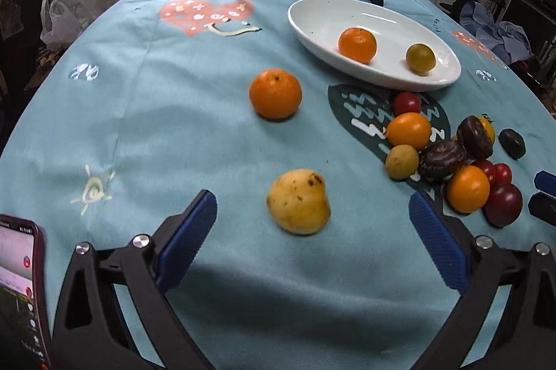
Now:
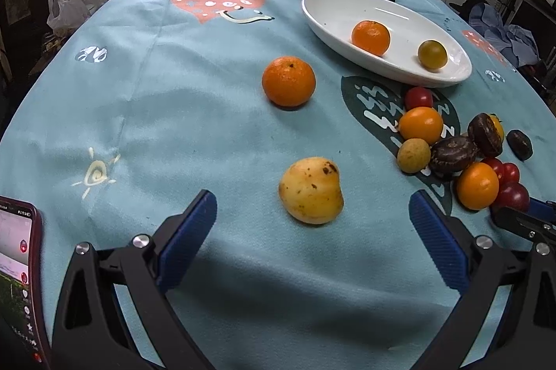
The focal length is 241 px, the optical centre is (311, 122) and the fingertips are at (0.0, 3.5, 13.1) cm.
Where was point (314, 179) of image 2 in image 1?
[300, 191]
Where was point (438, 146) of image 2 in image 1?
[427, 150]
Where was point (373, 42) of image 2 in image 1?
[360, 50]
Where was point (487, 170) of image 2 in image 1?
[477, 173]
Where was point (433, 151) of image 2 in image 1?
[421, 157]
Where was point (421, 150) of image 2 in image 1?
[408, 156]
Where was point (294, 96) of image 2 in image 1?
[280, 109]
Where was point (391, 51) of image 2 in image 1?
[378, 57]
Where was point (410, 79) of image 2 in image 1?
[398, 85]
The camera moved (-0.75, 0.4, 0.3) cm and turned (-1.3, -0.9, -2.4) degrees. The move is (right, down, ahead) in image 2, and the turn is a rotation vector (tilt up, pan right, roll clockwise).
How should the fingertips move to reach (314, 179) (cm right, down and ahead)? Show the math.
In image 1: (300, 191)
Lens distortion: too large to triangulate
Depth by eye ≈ 12.6 cm
Right of the camera = (x − centre x) × depth ÷ focal length = (314 − 311) × 12.6 ÷ 241 = 0.2 cm
Down from the camera = (y − centre y) × depth ÷ focal length = (179 − 122) × 12.6 ÷ 241 = 3.0 cm
Offset = (right, down, depth) − fingertips = (0.2, 3.0, 12.6) − (0.0, 3.5, 13.1) = (0.2, -0.5, -0.5) cm
If I closed now, would that point be between the fingertips? yes
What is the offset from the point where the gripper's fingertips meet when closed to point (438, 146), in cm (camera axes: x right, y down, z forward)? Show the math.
In image 1: (427, 150)
Lens distortion: too large to triangulate
Depth by eye ≈ 18.2 cm
Right of the camera ≈ 10.6 cm
Down from the camera ≈ 2.0 cm
Offset = (right, down, depth) − fingertips = (10.6, 2.0, 18.2) − (0.0, 3.5, 13.1) = (10.6, -1.5, 5.1) cm
If I closed now, would that point be between the fingertips? no
